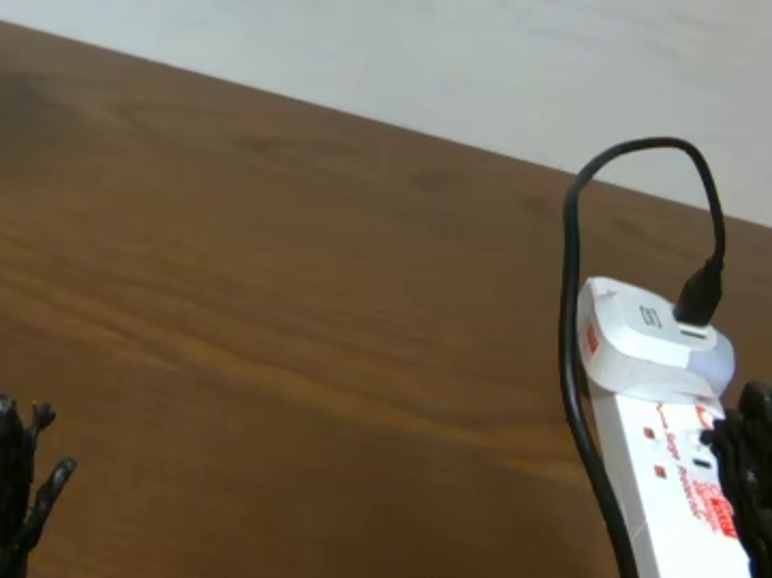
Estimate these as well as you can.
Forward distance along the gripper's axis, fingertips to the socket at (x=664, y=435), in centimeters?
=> 17.5 cm
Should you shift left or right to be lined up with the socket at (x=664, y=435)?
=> Right
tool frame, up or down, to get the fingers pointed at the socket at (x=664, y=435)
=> Down
